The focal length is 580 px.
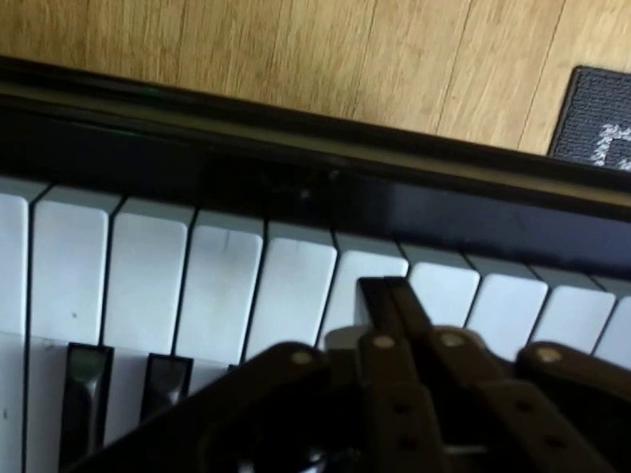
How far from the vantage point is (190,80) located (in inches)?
34.92

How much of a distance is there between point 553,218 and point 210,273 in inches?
4.58

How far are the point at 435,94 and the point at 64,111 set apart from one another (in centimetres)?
77.0

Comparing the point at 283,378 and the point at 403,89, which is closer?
the point at 283,378

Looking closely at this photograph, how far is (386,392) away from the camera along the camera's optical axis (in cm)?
10.2

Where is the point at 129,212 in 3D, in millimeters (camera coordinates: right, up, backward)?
(-57, 7, -176)

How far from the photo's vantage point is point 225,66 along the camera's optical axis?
87.3cm

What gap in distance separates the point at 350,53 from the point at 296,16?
0.094 metres

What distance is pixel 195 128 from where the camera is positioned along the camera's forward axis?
0.195 meters

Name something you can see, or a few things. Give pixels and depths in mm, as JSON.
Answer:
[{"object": "plank floor", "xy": [237, 36], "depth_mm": 858}]

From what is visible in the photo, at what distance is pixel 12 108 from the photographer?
180 millimetres

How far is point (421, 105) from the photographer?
35.25 inches

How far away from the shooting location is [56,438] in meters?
0.202

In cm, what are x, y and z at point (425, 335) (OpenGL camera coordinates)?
(2.4, -2.2, -13.2)

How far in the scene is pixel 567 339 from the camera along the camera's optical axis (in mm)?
202

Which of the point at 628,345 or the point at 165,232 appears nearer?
the point at 165,232

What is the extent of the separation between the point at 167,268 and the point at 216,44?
0.750 m

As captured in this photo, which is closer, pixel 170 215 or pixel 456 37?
pixel 170 215
